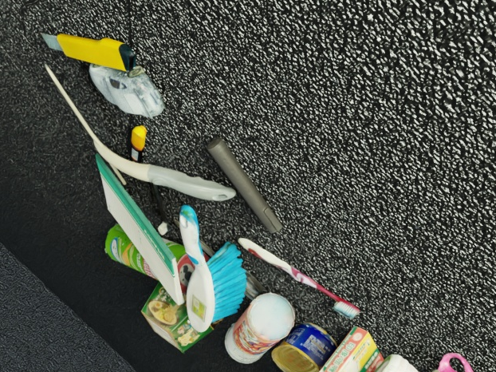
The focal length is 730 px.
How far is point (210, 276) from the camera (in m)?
0.955
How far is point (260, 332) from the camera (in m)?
1.089
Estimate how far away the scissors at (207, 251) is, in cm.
110.1
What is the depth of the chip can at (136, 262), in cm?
121.2
